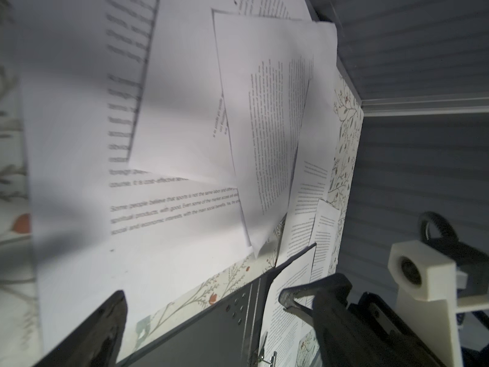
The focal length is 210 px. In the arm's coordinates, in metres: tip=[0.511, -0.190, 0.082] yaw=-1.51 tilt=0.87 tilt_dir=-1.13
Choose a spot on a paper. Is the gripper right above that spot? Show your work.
Paper: at (140, 232)
Where the gripper would land: (146, 255)
Error right in the image ≈ -0.004 m
Error up in the image ≈ 0.016 m
Image right, in the arm's axes = (cos(yaw), sin(yaw)) = (cos(-1.51), sin(-1.51)) = (0.061, -0.998)
Image up, in the arm's axes = (-sin(yaw), cos(yaw)) = (0.998, 0.061)
Move = error right × image right + error up × image up = -0.004 × (0.061, -0.998) + 0.016 × (0.998, 0.061) = (0.016, 0.005) m
Target = tip + move = (0.511, -0.190) + (0.016, 0.005) = (0.527, -0.185) m
Distance to move = √(0.016² + 0.005²) = 0.017 m
Lined up (within 0.02 m)? 0.017 < 0.02, so yes
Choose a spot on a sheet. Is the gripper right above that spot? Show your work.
Sheet: at (274, 52)
Where the gripper would land: (146, 255)
Error right in the image ≈ 0.144 m
Error up in the image ≈ 0.153 m
Image right, in the arm's axes = (cos(yaw), sin(yaw)) = (cos(-1.51), sin(-1.51)) = (0.061, -0.998)
Image up, in the arm's axes = (-sin(yaw), cos(yaw)) = (0.998, 0.061)
Move = error right × image right + error up × image up = 0.144 × (0.061, -0.998) + 0.153 × (0.998, 0.061) = (0.161, -0.134) m
Target = tip + move = (0.511, -0.190) + (0.161, -0.134) = (0.672, -0.324) m
Distance to move = √(0.161² + (-0.134)²) = 0.209 m
Lined up (within 0.02 m)? 0.209 ≥ 0.02, so no
